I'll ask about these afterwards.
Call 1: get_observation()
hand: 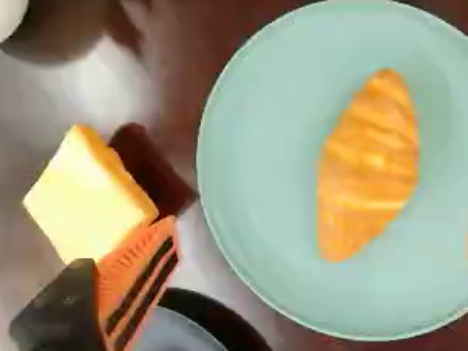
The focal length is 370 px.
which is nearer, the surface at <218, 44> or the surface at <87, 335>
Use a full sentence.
Between the surface at <218, 44> and the surface at <87, 335>, the one more in the foreground is the surface at <87, 335>.
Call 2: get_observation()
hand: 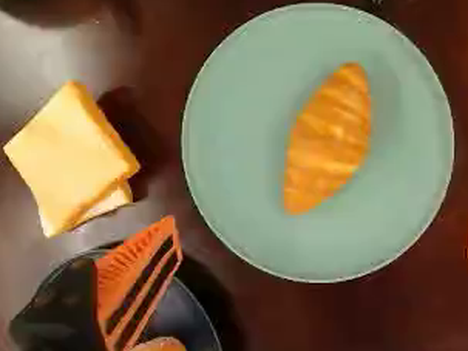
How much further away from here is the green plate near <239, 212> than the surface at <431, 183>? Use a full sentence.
The front-to-back separation from the surface at <431, 183> back to the green plate near <239, 212> is 85 mm.
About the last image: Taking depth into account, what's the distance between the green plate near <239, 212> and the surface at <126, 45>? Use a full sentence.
The actual distance between the green plate near <239, 212> and the surface at <126, 45> is close to 217 mm.
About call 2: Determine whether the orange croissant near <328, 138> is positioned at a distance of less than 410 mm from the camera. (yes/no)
yes
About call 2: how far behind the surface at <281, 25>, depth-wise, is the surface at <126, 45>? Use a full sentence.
The surface at <126, 45> sits deeper in the scene than the surface at <281, 25>, by 91 mm.
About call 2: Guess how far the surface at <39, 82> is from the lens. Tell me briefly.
The depth of the surface at <39, 82> is 476 mm.
